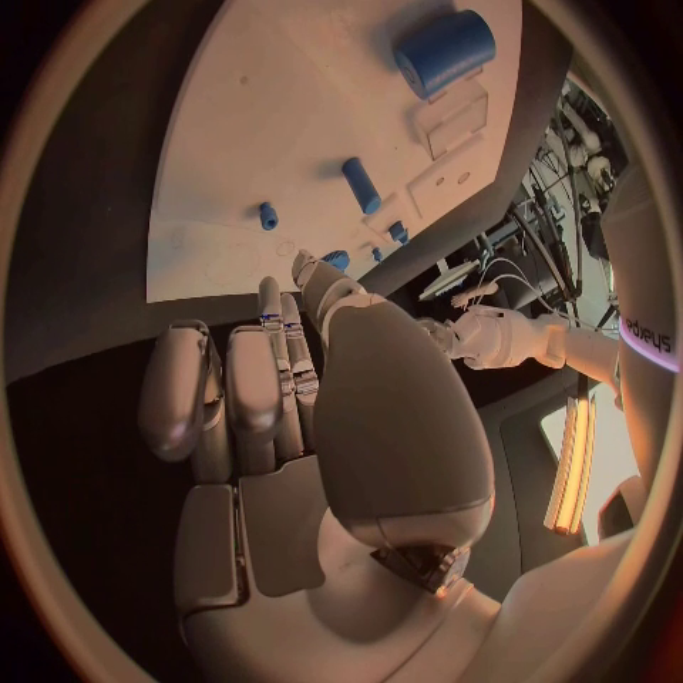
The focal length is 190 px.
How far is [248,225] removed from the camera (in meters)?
0.149

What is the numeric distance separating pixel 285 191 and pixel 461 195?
0.986 ft

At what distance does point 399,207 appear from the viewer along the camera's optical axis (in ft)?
0.745

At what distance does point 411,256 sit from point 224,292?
44.7 centimetres

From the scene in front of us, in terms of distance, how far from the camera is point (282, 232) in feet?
0.590

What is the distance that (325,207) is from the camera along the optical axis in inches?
6.92

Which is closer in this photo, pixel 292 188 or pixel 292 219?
pixel 292 188

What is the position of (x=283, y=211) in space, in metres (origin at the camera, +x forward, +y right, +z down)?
(0.155, -0.047, -0.094)

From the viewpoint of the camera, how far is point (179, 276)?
0.148 m

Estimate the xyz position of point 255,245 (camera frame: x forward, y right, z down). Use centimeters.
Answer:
(17.6, -8.2, -7.8)

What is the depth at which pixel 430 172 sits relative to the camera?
0.179 metres

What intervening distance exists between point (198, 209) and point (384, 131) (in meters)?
0.155

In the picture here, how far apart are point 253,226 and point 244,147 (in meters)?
0.068

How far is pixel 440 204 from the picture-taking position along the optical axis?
255 millimetres

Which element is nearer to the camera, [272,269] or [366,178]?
[366,178]

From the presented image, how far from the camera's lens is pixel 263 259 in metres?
0.205

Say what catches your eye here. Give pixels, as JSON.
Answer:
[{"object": "cylinder", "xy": [444, 49]}]

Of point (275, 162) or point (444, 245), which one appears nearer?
point (275, 162)
